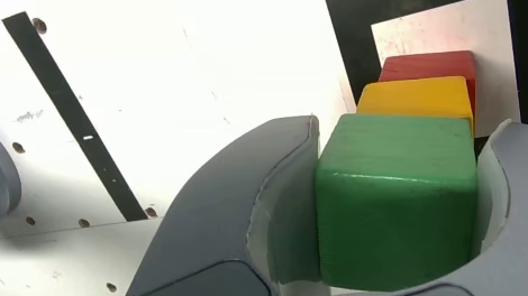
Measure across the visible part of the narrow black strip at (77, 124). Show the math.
Real span ≈ 14.9 cm
Opposite edges: (13, 16), (135, 220)
Span in pixels = sqrt((135 - 13)^2 + (220 - 16)^2) = 238 px
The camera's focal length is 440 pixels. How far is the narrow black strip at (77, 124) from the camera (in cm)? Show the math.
Distance = focal length * real span / span in pixels = 440 * 14.9 / 238 = 27.5 cm
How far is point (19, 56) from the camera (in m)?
0.267
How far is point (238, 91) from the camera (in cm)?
24.6
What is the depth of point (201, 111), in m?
0.258
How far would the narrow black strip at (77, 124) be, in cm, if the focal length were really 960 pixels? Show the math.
Distance = focal length * real span / span in pixels = 960 * 14.9 / 238 = 60.1 cm
